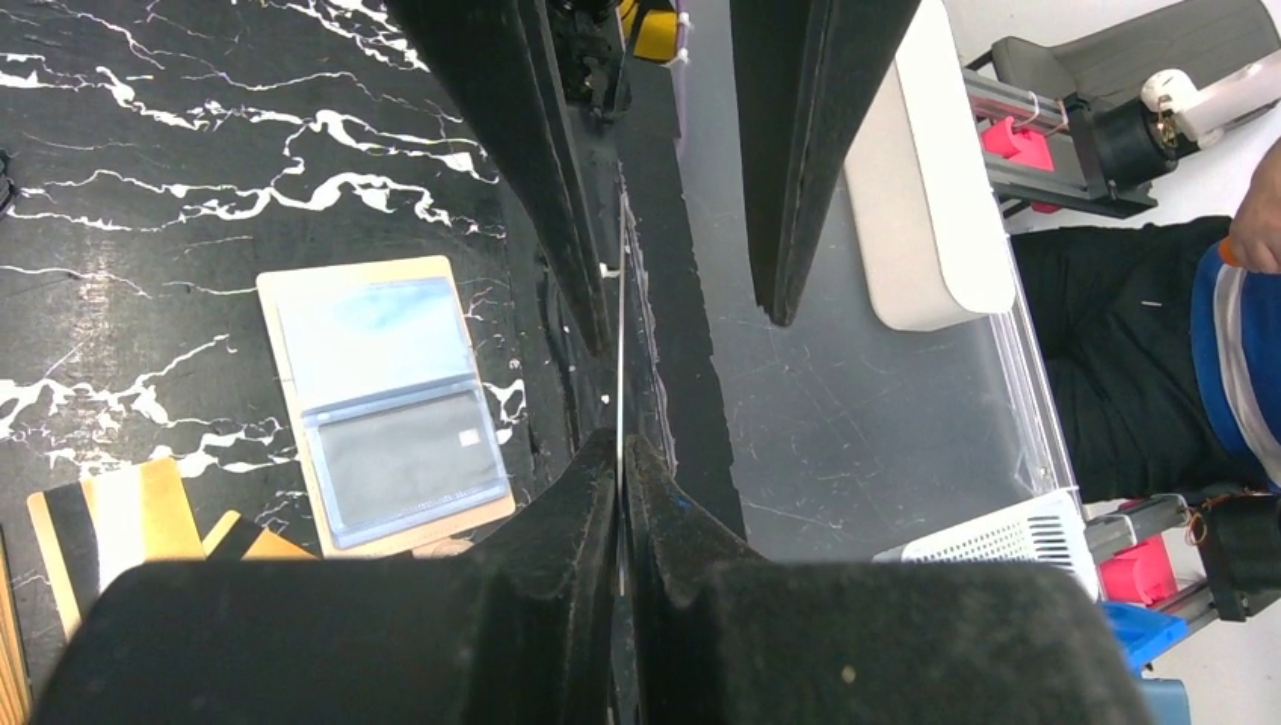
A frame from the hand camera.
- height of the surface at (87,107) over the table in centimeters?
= 0.0
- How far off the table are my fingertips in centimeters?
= 24.2
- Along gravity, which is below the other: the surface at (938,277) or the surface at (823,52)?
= surface at (938,277)
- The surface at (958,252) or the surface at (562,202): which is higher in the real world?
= surface at (562,202)
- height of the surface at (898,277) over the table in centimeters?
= 3.7
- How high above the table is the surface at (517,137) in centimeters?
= 29.5
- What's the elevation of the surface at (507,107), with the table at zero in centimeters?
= 29.8
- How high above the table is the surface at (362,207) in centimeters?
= 0.0
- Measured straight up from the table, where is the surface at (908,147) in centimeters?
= 7.4
